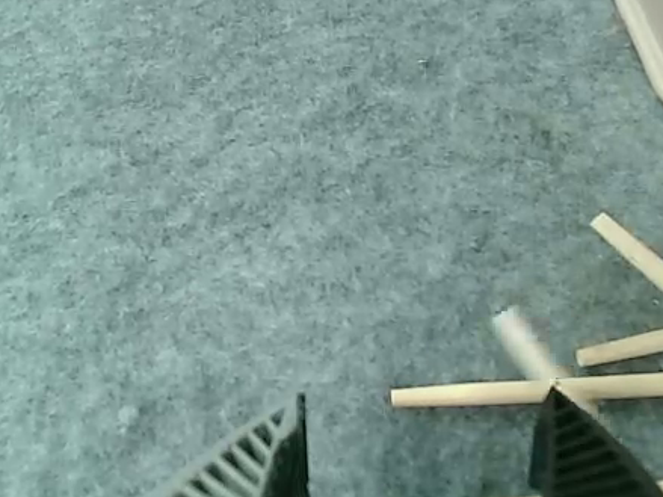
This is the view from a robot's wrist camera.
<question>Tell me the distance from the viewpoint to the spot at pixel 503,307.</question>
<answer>0.161 metres or so.</answer>
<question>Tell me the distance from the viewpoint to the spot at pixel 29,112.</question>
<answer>0.197 metres or so.</answer>
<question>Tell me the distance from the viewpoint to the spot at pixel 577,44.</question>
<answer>0.190 metres or so.</answer>
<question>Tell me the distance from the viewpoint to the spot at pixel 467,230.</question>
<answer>0.170 metres or so.</answer>
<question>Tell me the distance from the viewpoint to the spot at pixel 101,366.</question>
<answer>0.165 metres or so.</answer>
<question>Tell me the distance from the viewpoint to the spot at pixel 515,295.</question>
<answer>0.162 metres or so.</answer>
